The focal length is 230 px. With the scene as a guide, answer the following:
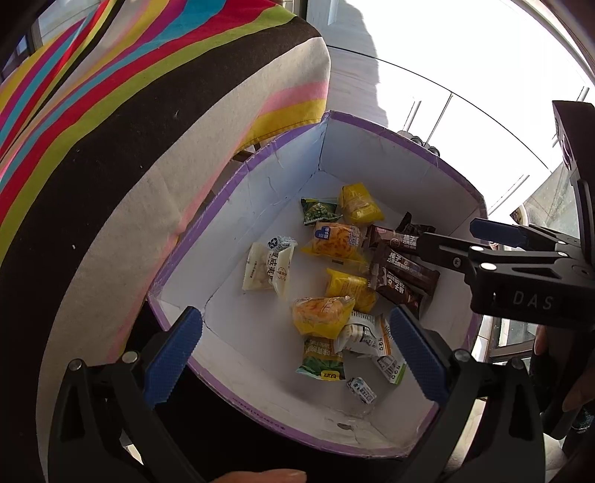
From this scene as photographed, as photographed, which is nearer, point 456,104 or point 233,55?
point 233,55

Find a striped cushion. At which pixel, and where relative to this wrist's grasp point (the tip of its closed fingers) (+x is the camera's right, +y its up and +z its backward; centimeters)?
(130, 130), offset (-7.6, 8.7, 5.5)

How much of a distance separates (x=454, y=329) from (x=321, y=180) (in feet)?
0.902

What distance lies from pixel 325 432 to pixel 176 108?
23.7cm

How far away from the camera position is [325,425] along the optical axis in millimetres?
150

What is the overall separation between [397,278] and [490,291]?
18.5 centimetres

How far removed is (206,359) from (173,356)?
93 mm

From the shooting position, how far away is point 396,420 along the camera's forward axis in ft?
0.499

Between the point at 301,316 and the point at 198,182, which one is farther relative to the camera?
the point at 301,316

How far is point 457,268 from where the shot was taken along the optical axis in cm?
9.9

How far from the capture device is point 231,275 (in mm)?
270

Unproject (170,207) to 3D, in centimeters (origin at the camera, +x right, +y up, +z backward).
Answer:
(-7.6, 2.2, -12.3)

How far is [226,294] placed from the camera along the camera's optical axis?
260 mm

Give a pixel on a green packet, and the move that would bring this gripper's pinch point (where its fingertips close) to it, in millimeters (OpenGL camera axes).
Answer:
[319, 211], offset (31, 77, -171)

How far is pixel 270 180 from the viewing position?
25.3 cm

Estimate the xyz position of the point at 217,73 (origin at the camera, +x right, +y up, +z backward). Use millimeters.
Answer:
(-48, 104, -105)

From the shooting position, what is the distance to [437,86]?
0.248 meters

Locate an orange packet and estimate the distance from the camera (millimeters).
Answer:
(334,242), 265 millimeters

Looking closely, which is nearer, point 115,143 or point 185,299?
point 115,143

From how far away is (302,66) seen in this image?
18.2 centimetres
